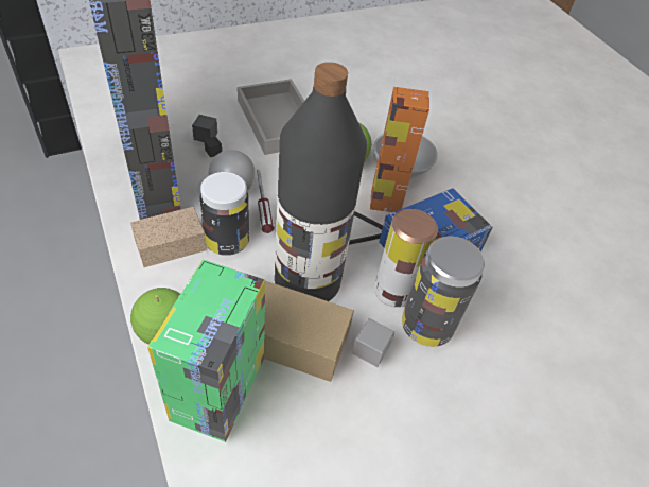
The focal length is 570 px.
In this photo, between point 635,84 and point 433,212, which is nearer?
point 433,212

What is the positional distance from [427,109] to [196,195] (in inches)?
13.80

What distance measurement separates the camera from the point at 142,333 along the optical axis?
0.624 meters

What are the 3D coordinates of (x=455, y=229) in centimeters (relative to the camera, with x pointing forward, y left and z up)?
(74.8, -17.3, 1.8)

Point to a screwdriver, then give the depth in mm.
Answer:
(264, 209), 794 mm

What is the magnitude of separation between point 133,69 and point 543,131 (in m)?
0.715

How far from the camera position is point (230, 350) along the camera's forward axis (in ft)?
1.625

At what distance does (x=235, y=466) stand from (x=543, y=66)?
97.2cm

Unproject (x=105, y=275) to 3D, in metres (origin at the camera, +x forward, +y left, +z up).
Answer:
(1.620, 0.626, -0.091)

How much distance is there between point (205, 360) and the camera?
48.1cm

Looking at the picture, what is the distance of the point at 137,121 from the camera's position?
644 millimetres

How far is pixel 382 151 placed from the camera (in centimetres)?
75.9

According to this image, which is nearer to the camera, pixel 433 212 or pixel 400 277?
pixel 400 277

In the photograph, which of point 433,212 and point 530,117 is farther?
point 530,117

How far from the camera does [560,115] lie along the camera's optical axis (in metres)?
1.038

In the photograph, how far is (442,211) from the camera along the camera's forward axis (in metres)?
0.768

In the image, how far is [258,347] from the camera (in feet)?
1.994

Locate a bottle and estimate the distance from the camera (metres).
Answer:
[318,187], 0.556 metres

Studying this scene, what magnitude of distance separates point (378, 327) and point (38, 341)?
45.19 inches

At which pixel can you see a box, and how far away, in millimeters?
[399,148], 744 millimeters
